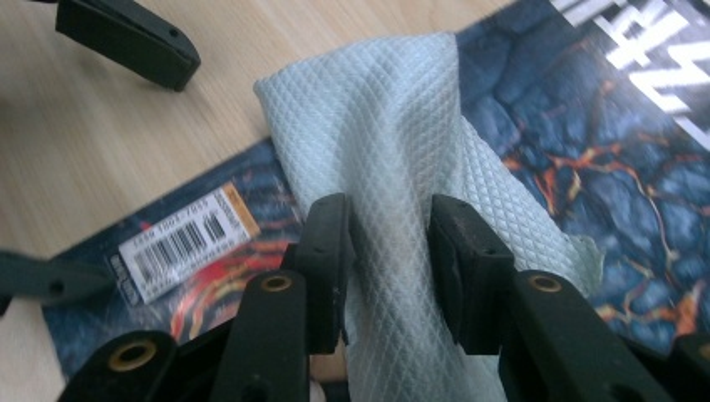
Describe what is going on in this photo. Two black gripper fingers are on either side of a pale, textured cloth. Beneath it is a glossy printed item with a dark blue and orange design and a barcode, lying on a light wood-look table. Other dark objects are partly visible at the left edge.
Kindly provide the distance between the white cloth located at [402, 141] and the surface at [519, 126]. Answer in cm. About 6.2 cm.
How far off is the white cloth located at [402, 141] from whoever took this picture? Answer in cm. About 8.8 cm.
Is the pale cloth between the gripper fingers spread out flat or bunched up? Bunched up, with folds
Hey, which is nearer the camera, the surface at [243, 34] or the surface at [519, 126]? The surface at [519, 126].
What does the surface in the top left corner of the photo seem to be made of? Light wood or wood-look laminate
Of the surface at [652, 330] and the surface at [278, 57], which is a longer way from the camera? The surface at [278, 57].
